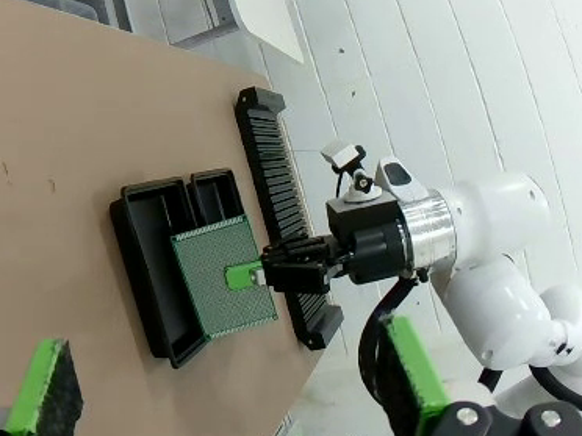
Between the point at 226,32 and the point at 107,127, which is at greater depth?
The point at 226,32 lies farther out.
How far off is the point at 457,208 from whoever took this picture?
It's 0.57 metres away.
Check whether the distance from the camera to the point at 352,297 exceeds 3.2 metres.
no
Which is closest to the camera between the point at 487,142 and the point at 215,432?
the point at 215,432
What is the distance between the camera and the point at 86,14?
Maybe 2.09 metres.
